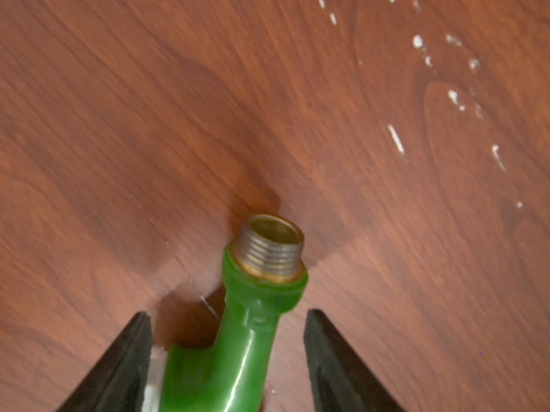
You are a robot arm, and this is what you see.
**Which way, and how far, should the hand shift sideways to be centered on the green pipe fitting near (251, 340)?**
Right by 0.5 centimeters

